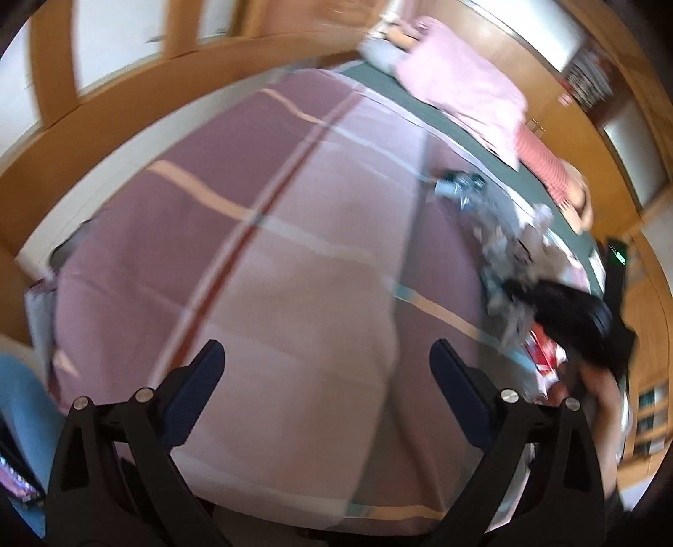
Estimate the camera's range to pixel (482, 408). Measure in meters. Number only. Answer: 0.063
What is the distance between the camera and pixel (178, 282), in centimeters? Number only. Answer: 16.6
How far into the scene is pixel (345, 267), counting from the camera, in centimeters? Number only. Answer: 22.4
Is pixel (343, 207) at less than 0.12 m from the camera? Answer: No
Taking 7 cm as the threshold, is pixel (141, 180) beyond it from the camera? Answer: Yes
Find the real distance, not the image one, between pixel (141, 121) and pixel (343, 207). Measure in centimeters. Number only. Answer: 23.4
